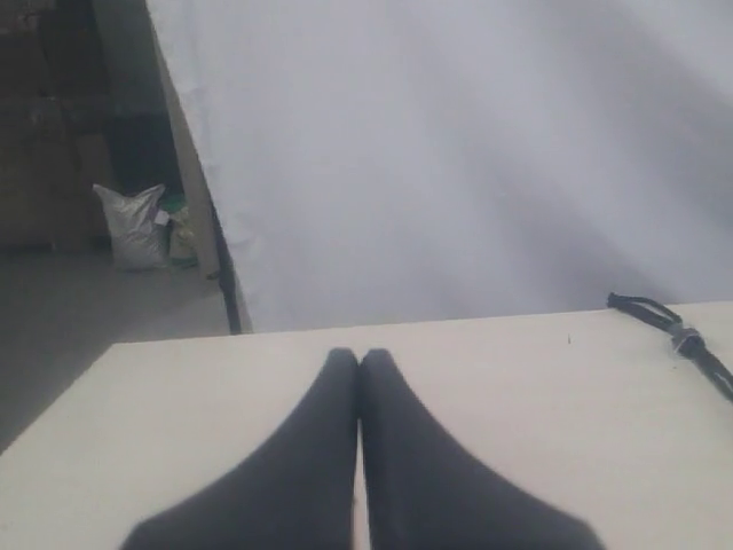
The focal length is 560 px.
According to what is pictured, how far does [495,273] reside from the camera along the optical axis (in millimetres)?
774

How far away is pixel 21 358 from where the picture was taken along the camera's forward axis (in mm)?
1665

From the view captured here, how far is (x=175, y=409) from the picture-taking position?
1.870 feet

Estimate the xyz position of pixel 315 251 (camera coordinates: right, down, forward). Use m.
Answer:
(-0.070, 0.003, 0.811)

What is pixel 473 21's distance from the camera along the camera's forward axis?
69.0cm

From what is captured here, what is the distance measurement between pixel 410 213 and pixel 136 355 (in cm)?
39.1

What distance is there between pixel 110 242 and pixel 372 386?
2587mm

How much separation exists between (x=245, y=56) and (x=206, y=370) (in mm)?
409

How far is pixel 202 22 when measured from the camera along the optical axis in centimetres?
74.6

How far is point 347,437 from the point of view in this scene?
8.2 cm

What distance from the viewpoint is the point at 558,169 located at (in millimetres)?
730

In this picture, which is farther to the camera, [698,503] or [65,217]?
[65,217]

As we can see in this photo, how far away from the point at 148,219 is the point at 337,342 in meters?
1.665

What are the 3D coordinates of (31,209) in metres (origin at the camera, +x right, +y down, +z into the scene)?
(-1.459, -0.177, 2.496)

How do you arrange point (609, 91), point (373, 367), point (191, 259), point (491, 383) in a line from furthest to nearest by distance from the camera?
point (191, 259)
point (609, 91)
point (491, 383)
point (373, 367)

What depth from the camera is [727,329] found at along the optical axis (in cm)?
61.7

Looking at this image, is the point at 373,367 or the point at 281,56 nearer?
the point at 373,367

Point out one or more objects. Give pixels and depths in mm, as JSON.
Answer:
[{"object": "white bag", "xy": [135, 228], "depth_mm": 2133}, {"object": "dark post", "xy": [223, 262], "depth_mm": 938}, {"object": "knot", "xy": [685, 339], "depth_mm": 577}]
